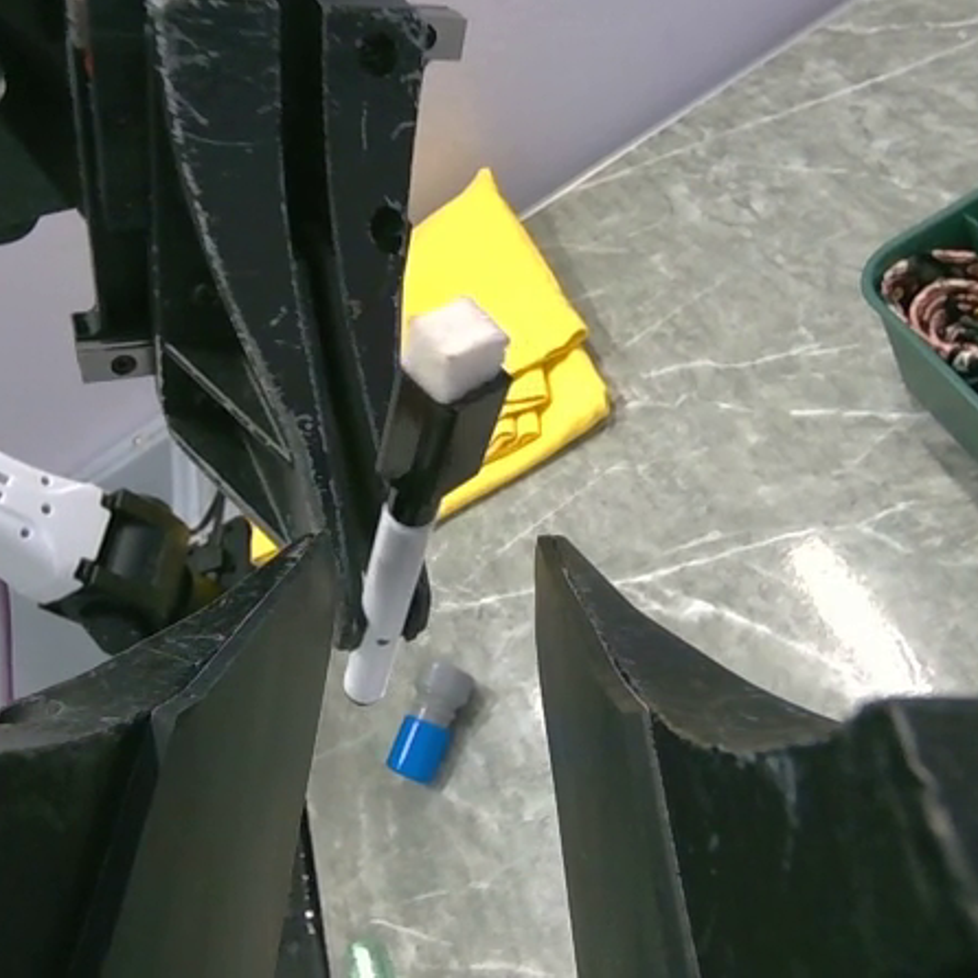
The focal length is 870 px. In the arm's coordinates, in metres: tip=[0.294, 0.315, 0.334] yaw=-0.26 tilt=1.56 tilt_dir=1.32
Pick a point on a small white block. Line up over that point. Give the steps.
Small white block: pixel (457, 347)
Where the gripper would land: (430, 554)
Offset right in the image ≈ 0.028 m
Offset up in the image ≈ 0.001 m
Image right, in the arm's axes = (cos(yaw), sin(yaw)) = (cos(-0.26), sin(-0.26)) = (0.966, -0.257)
Image up, in the arm's axes = (-sin(yaw), cos(yaw)) = (0.257, 0.966)
Move = offset right × image right + offset up × image up = 0.028 × (0.966, -0.257) + 0.001 × (0.257, 0.966) = (0.027, -0.006) m
Goal = tip + move = (0.294, 0.315) + (0.027, -0.006) = (0.321, 0.309) m
Length of the move = √(0.027² + (-0.006)²) = 0.028 m
Lined up before the move (within 0.02 m)? 0.028 ≥ 0.02, so no
